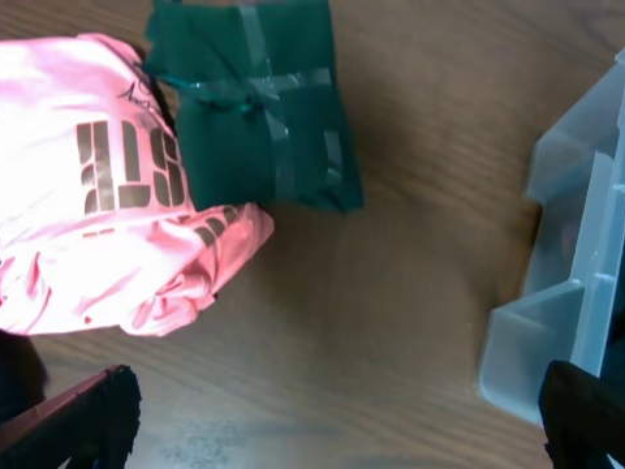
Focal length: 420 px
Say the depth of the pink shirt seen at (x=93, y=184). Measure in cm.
27 centimeters.
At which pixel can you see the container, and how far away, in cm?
(x=602, y=262), 20 centimeters
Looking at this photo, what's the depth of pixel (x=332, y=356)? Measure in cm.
31 centimeters.
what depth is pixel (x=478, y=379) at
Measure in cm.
31 centimeters.
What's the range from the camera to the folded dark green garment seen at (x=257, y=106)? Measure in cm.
29 centimeters.
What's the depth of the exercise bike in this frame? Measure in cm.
Can't see any exercise bike.
